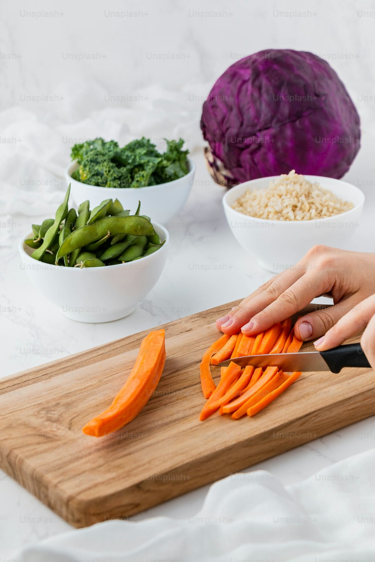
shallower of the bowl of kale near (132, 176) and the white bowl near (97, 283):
The white bowl
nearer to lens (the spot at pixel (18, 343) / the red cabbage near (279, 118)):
The spot at pixel (18, 343)
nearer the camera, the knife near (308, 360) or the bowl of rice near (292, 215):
The knife
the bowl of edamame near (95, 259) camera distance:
778 mm
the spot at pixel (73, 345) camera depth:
801 mm
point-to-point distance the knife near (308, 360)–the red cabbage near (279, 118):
399 mm
